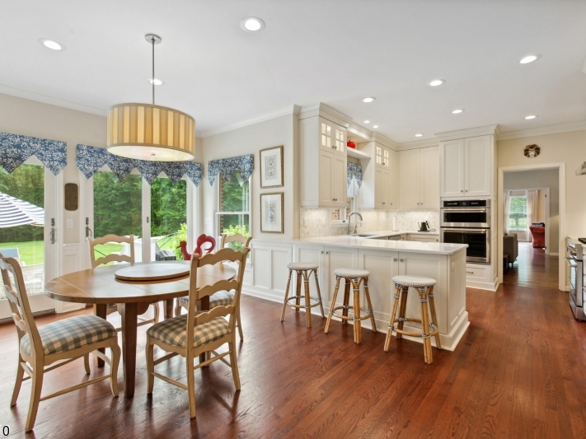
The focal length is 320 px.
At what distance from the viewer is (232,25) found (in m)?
2.38

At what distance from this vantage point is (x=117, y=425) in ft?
5.97

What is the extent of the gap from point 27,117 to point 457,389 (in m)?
5.08

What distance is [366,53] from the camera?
2.83 m

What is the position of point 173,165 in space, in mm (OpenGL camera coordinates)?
(-1927, 875, -5056)

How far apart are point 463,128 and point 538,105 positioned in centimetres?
110

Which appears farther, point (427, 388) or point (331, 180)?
point (331, 180)

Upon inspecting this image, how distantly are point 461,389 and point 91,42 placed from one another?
12.8ft

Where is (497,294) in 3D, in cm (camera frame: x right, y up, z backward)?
(309, -114, -491)

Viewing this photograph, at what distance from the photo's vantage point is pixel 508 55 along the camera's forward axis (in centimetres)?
289

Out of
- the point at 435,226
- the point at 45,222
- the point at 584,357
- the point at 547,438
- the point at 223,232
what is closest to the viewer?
the point at 547,438

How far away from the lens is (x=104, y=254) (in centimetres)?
441

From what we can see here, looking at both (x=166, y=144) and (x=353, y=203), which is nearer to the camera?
(x=166, y=144)

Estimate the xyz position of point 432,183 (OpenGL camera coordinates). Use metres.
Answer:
(2.67, 0.70, -6.19)

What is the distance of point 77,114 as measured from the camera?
4.04 meters

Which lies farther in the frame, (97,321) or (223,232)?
(223,232)

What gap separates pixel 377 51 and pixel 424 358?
268 cm

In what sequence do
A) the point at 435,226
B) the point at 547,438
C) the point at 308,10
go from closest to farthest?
the point at 547,438
the point at 308,10
the point at 435,226

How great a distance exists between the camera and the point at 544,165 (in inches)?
208

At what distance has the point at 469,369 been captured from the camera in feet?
8.44

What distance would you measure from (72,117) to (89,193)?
982mm

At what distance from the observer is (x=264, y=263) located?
4.63 meters

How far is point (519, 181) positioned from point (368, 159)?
7298 mm
